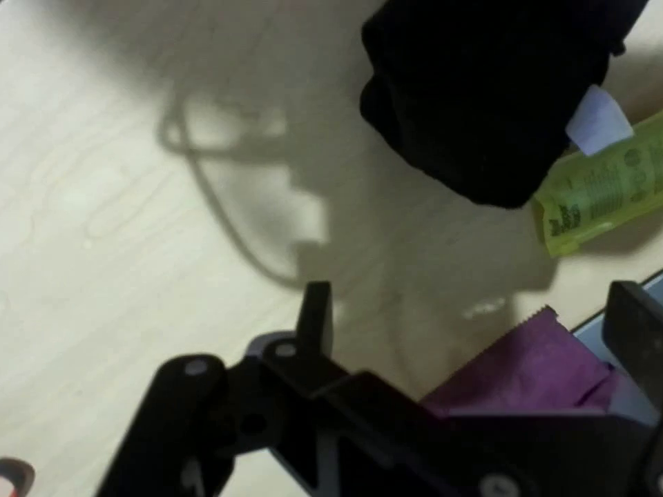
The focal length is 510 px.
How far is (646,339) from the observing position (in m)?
0.130

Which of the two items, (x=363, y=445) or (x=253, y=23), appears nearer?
(x=363, y=445)

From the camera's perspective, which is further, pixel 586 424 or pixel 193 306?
pixel 193 306

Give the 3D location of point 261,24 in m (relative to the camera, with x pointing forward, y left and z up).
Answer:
(0.233, 0.031, 0.101)

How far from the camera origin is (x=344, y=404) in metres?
0.089

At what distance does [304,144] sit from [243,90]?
3.9 centimetres

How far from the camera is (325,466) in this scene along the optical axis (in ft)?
0.323

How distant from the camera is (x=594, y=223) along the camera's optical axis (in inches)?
10.96

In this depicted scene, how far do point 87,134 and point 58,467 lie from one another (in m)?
0.237

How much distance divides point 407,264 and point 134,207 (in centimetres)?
15.3

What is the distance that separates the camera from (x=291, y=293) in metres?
0.304

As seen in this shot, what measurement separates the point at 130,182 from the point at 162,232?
0.031 meters

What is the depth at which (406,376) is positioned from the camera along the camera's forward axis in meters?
0.344

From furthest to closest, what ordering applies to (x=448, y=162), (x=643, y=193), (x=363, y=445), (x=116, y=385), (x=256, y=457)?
(x=256, y=457) > (x=116, y=385) > (x=643, y=193) > (x=448, y=162) > (x=363, y=445)

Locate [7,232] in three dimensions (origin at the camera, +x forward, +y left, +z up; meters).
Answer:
(0.274, 0.164, 0.008)

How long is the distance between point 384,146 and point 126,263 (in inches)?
6.06

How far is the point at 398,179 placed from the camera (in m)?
0.275

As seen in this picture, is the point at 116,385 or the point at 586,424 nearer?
the point at 586,424

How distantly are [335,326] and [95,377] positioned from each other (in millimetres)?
149

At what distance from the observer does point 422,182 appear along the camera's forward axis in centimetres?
27.6

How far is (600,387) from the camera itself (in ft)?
1.112

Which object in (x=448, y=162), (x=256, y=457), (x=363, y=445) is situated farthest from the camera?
(x=256, y=457)

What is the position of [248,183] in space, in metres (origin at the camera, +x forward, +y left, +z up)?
(0.270, 0.043, 0.034)
